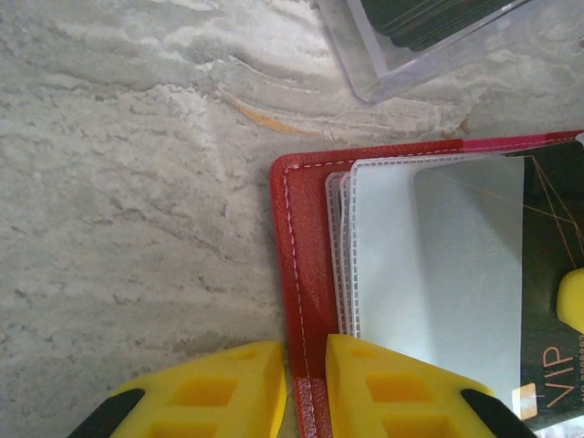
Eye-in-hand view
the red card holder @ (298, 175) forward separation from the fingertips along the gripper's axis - 0.017 m
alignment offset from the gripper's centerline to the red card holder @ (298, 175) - 0.001 m left, 0.043 m up
